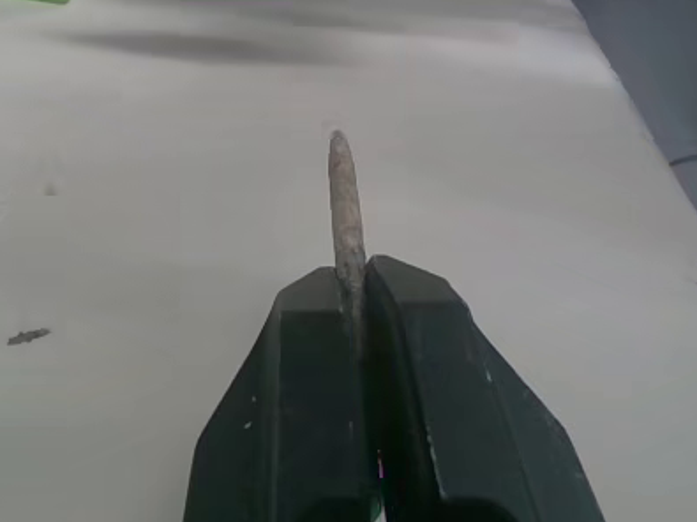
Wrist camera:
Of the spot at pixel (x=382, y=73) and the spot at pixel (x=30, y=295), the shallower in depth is the spot at pixel (x=30, y=295).
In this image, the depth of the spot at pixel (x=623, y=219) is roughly 192 mm.
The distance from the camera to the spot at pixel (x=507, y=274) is 169 mm.
